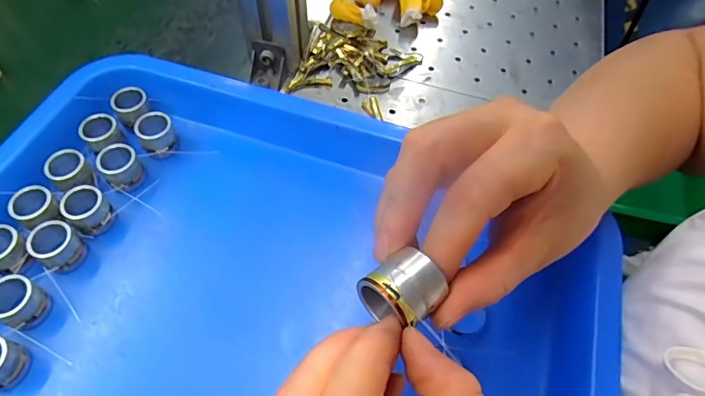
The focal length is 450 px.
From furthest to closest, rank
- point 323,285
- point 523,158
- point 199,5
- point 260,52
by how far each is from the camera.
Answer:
1. point 199,5
2. point 260,52
3. point 323,285
4. point 523,158

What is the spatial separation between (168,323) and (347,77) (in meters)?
0.234

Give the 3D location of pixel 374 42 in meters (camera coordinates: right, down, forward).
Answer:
(0.018, -0.134, 0.395)

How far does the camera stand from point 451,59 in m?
0.404

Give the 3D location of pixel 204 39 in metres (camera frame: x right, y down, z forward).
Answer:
(-0.137, -0.146, 0.414)

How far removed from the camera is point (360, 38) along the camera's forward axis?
394 mm

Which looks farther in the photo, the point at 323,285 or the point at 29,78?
the point at 29,78

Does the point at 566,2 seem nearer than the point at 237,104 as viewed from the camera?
No

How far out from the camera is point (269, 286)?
0.277m

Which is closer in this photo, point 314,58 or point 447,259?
point 447,259

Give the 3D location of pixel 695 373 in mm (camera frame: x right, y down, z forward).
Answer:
(148, 76, 200)

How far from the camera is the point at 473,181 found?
0.522 ft

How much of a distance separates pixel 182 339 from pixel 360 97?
22.7 cm

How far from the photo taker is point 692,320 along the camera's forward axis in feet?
0.696

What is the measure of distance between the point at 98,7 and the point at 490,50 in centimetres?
37.7

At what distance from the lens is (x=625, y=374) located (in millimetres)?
228

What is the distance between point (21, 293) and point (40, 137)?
10.8cm

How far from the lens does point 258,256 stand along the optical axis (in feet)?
0.946

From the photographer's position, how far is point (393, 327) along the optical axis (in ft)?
0.490

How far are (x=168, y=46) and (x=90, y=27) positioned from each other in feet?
0.283

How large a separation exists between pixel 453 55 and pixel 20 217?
0.352 meters

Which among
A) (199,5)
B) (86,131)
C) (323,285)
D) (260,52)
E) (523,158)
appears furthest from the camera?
(199,5)

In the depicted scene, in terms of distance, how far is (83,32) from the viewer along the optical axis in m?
0.420
